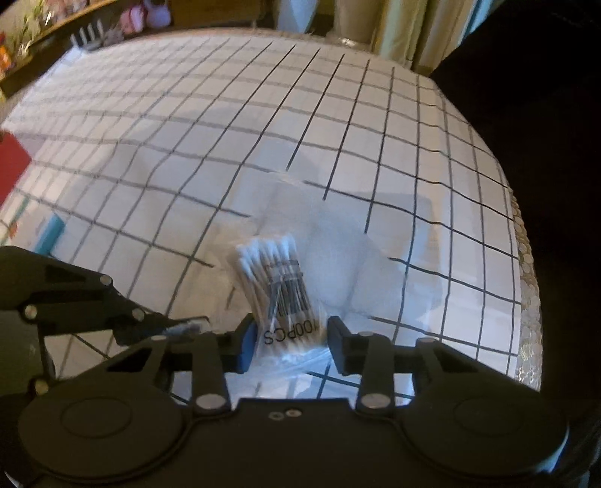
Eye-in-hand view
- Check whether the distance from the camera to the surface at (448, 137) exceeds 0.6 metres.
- no
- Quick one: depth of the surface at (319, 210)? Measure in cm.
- ~20.4 centimetres
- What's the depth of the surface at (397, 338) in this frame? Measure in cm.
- ~16.7 centimetres
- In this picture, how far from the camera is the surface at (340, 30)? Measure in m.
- ~1.175 metres
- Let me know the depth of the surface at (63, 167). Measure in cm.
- ~22.4 centimetres
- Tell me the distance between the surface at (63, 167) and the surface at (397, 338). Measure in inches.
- ~14.5 inches
